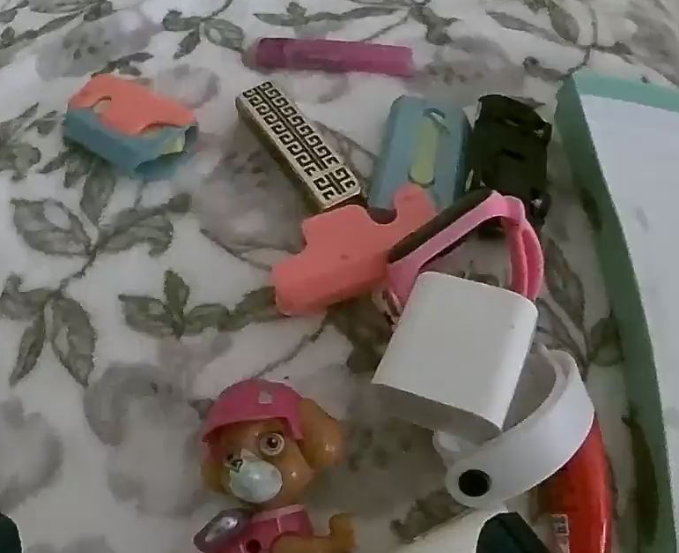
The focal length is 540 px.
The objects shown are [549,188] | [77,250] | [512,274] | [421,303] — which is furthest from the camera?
[549,188]

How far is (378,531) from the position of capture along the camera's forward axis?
6.68 inches

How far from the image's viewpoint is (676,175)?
246 mm

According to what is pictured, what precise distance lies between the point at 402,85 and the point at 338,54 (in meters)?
0.04

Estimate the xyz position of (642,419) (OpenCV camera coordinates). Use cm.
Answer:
(11.6, 4.7, 17.5)

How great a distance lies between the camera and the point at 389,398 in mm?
162

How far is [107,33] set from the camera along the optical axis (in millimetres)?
287

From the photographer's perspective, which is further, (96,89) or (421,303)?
(96,89)

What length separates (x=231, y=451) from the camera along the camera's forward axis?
156 mm

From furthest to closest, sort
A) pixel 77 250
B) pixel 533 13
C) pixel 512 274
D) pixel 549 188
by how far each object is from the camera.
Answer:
pixel 533 13 → pixel 549 188 → pixel 77 250 → pixel 512 274

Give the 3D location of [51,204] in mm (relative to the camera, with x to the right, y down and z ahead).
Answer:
(-135, -39, 231)

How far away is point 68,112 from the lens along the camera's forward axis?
23.6 cm

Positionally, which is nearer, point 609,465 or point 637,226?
point 609,465

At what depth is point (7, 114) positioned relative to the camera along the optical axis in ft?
0.86

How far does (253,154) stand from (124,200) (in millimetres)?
62

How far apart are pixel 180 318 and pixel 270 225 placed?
0.178ft

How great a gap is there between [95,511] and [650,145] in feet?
1.03

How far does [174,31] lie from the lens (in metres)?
0.29

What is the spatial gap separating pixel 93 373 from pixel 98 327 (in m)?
0.02

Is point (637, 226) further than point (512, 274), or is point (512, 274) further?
point (637, 226)

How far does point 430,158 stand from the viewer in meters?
0.22

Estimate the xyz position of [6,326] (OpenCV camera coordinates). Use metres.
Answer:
(-0.142, 0.018, 0.201)

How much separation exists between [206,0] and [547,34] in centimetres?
20.9
